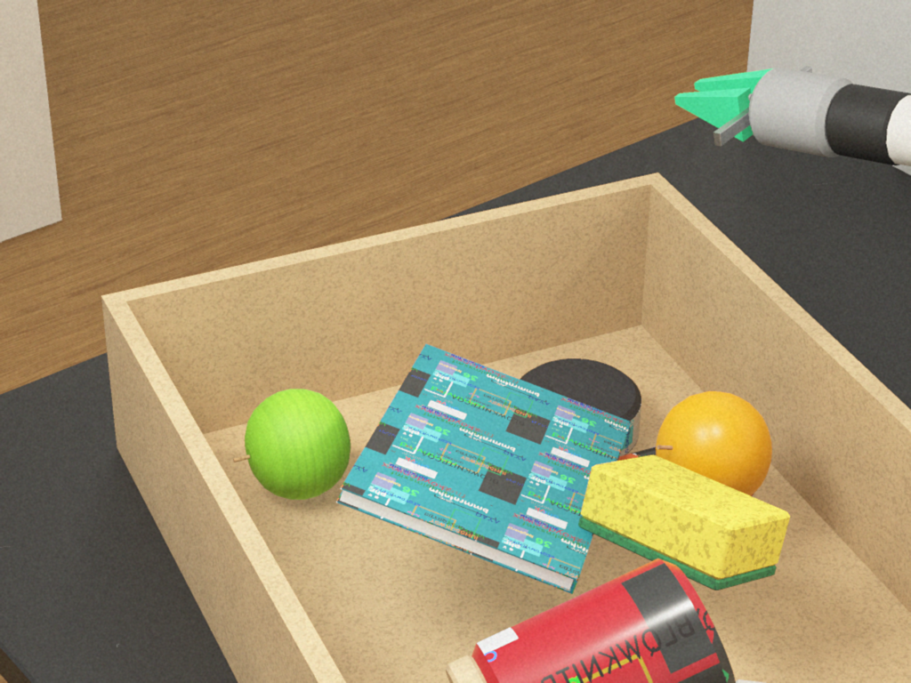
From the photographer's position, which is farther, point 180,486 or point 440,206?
point 440,206

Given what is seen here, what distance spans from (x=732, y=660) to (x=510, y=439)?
0.185 metres

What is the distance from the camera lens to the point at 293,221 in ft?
9.380

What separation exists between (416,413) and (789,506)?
258 millimetres

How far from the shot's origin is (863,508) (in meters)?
1.266

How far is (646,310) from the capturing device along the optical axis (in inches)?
58.45

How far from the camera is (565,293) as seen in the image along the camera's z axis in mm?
1452

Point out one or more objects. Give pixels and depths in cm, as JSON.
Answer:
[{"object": "sponge", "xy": [684, 521], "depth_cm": 113.7}]

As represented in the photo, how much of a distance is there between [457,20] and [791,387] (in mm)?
2162

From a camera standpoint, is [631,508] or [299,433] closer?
[631,508]

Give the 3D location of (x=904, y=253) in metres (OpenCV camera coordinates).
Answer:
(0.344, -0.067, 1.588)

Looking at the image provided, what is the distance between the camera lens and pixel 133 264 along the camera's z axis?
2763 mm

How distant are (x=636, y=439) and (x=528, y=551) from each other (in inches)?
9.64

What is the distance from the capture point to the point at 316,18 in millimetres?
3398

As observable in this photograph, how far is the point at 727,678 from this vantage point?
1040mm

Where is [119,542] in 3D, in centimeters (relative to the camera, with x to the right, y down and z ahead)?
(-21.0, 12.5, 129.5)

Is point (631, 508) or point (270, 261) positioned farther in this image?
point (270, 261)

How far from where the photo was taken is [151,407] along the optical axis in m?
1.243
